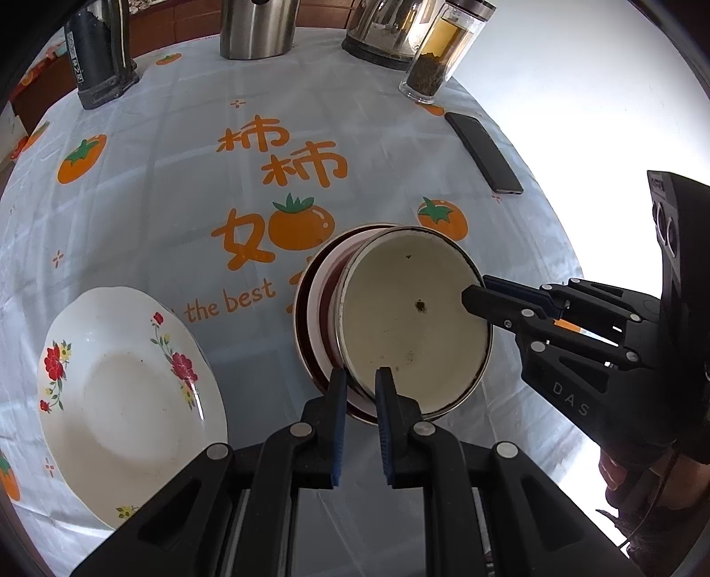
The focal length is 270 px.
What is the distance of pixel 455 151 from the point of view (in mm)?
319

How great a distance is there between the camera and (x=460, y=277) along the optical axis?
0.552 feet

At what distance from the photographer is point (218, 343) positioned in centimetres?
18.3

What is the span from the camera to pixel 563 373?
0.08m

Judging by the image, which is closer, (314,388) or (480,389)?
(314,388)

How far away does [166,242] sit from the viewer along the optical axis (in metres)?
0.19

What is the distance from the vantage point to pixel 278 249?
21.4cm

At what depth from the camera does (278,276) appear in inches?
8.21

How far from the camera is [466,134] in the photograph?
0.33 metres

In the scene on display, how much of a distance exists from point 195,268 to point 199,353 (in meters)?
0.09

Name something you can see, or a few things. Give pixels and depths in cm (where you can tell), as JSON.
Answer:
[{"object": "white flowered plate", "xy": [119, 386]}, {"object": "red-and-white bowl", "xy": [317, 310], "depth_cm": 14.1}, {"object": "cream enamel bowl", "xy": [412, 318], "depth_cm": 18.4}]

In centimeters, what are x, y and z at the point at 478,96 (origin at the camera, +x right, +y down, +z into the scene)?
(46.6, -80.9, 74.6)

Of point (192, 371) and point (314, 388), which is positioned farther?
point (314, 388)

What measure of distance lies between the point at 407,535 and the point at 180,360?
232mm

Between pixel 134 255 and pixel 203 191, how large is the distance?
3.42 inches

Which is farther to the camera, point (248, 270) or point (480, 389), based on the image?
point (480, 389)

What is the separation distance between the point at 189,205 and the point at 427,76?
37.9 centimetres

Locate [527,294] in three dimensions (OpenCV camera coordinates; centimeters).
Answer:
(10.2, -0.7, 14.1)
